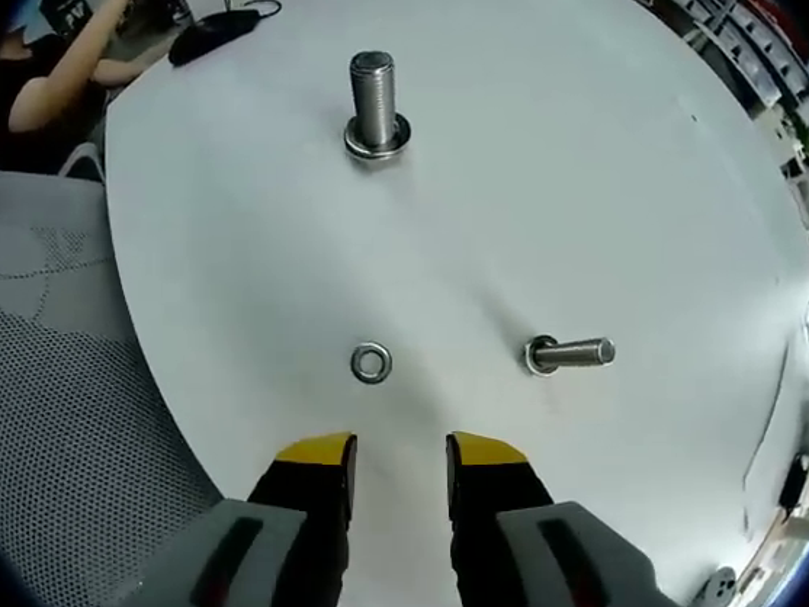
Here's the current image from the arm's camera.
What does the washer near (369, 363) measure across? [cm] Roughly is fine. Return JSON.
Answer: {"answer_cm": 2}
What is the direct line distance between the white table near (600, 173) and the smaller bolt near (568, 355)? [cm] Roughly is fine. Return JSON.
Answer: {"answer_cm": 15}
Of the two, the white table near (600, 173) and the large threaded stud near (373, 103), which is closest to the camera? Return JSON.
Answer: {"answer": "large threaded stud"}
